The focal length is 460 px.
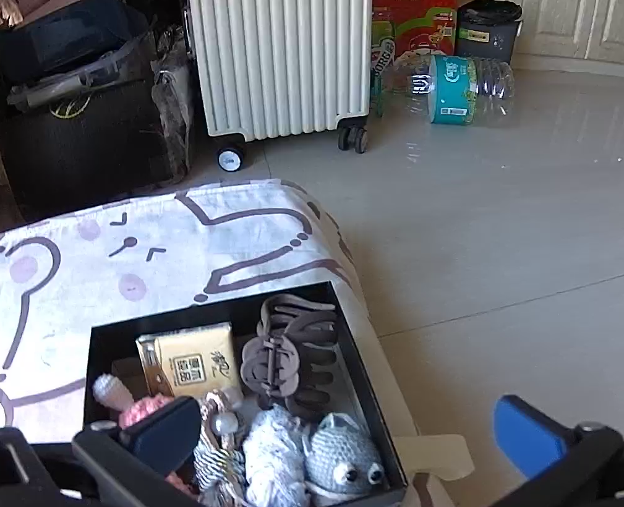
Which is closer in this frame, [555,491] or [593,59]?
[555,491]

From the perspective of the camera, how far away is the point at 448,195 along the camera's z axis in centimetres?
86.3

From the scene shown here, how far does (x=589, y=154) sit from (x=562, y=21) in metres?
0.71

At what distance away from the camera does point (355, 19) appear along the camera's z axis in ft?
2.65

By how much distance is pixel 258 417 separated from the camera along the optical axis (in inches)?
11.91

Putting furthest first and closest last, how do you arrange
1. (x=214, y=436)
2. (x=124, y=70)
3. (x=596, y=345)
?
(x=124, y=70) > (x=596, y=345) > (x=214, y=436)

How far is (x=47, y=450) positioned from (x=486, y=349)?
0.60 meters

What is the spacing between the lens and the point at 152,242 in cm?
51.9

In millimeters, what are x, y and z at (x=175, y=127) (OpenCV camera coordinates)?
(-271, -249, 860)

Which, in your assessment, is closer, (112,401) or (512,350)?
(112,401)

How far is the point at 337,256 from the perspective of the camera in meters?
0.53

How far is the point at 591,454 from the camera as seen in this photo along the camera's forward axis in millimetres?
66

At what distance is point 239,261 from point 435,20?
96.8cm

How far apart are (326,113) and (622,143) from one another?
2.780 ft

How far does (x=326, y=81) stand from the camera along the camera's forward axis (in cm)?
88.7

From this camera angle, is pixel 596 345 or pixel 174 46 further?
pixel 174 46

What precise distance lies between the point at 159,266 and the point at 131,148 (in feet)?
1.47

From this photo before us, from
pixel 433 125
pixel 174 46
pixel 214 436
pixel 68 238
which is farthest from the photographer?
pixel 433 125

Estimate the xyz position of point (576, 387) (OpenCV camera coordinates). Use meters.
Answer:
(0.356, 0.178, 0.529)

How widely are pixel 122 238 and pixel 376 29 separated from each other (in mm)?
891

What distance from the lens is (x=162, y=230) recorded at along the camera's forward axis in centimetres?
53.1

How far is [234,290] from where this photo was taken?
0.45m

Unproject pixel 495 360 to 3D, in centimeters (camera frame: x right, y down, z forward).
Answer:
(24.6, 14.3, 57.5)
